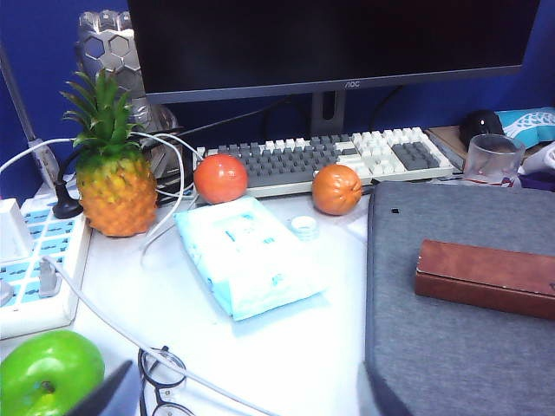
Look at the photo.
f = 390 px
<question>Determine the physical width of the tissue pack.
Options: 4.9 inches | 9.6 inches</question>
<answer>4.9 inches</answer>
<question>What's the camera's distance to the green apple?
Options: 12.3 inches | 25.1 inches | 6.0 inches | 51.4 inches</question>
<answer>12.3 inches</answer>
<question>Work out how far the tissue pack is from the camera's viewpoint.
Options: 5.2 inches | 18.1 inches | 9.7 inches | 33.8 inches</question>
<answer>18.1 inches</answer>
